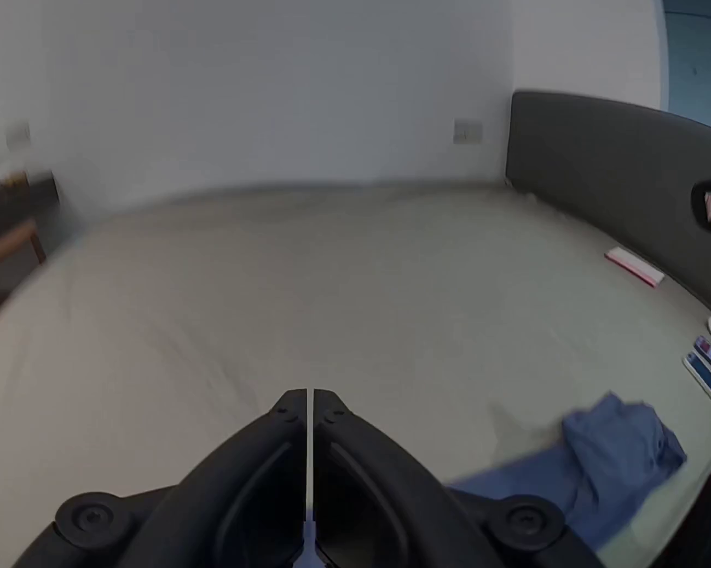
pixel (87, 174) distance from pixel (64, 294) (mm):
798
pixel (150, 134) observed depth (mm):
981
Distance (pixel (150, 134), pixel (85, 151)) (mm):
338
sensor-to-pixel (519, 281) distance (mm):
675
depth of pixel (402, 118) (mm):
1252
pixel (87, 174) camera range (mm):
961
measured distance pixel (519, 281) to pixel (402, 118) (mm):
943
camera proximity pixel (343, 308) vs pixel (85, 151):
pixel (343, 308)
